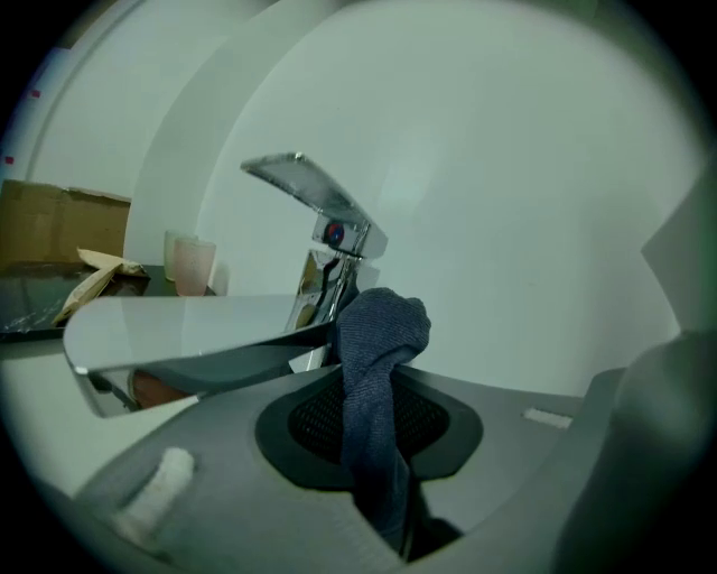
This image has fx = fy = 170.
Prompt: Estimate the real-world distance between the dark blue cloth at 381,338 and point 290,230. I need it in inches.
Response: 7.6 in

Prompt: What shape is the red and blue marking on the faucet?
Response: Round

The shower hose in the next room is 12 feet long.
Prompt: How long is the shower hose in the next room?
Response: 12 feet

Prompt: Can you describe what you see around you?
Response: I see a shiny chrome faucet in front of a pale wall, with a dark blue cloth near the middle of my view. On the left there are a couple of cups and some brown cardboard. Grey parts, probably of the gripper, fill the bottom of the view.

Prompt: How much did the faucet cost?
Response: I can't tell what the faucet cost just by looking at it.

